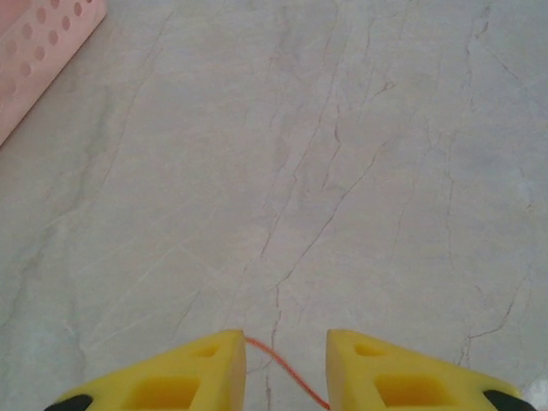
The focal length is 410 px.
(1) Of point (70,203) and point (348,336), which lies nearer to the camera?
Solution: Point (348,336)
(2) In the actual world, point (177,167) is how far from point (70,203) in centimetres?
Solution: 5.9 cm
(3) Quick one: depth of point (442,266) in centimetres?
Solution: 19.0 cm
(4) So how far away from us is point (96,339) in this picture in centimetres?
Solution: 18.1 cm
